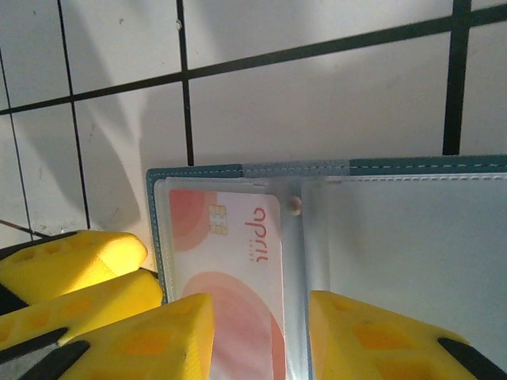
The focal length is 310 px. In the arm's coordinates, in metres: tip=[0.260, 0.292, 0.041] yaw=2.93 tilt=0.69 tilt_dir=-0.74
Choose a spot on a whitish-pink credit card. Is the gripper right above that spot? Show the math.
Whitish-pink credit card: pixel (226, 245)
Going straight down, the gripper lands at: (299, 280)
Error right in the image ≈ -0.033 m
Error up in the image ≈ 0.008 m
Image right, in the arm's axes = (cos(yaw), sin(yaw)) = (cos(2.93), sin(2.93)) = (-0.978, 0.210)
Image up, in the arm's axes = (-sin(yaw), cos(yaw)) = (-0.210, -0.978)
Move = error right × image right + error up × image up = -0.033 × (-0.978, 0.210) + 0.008 × (-0.210, -0.978) = (0.031, -0.015) m
Target = tip + move = (0.260, 0.292) + (0.031, -0.015) = (0.291, 0.277) m
Length of the move = √(0.031² + (-0.015)²) = 0.034 m
Lined up (within 0.02 m)? 0.034 ≥ 0.02, so no
